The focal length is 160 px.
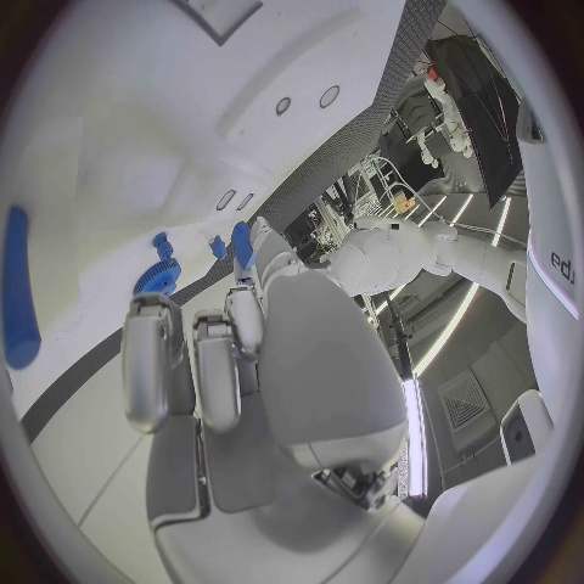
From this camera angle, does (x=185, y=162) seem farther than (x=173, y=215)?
No

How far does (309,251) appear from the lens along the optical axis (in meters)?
2.106

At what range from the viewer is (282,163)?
6.83 inches

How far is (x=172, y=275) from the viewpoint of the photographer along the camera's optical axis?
16.4 cm

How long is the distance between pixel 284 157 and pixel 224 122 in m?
0.102

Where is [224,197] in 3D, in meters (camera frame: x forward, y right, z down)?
(0.149, -0.063, -0.076)

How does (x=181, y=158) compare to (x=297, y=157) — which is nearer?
(x=181, y=158)

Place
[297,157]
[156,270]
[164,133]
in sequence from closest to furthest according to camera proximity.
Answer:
[164,133] → [156,270] → [297,157]

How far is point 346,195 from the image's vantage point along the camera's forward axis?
0.684 metres

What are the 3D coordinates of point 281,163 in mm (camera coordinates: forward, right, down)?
(172, -6, -121)

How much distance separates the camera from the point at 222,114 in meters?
0.069

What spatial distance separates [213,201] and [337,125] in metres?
0.165

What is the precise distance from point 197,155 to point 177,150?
0.017 meters

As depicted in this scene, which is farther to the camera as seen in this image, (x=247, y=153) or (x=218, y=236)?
(x=218, y=236)

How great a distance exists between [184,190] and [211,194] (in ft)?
0.104

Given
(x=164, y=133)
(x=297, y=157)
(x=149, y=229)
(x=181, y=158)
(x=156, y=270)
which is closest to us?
(x=164, y=133)

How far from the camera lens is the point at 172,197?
0.095 meters

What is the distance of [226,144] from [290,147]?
84 mm

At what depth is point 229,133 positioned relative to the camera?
8.5 cm

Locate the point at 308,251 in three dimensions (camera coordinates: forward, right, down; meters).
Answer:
(2.101, 0.280, -0.424)

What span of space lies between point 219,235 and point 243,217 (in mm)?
43

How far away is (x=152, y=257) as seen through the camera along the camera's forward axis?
129 mm

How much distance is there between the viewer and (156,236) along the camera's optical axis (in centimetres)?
11.2
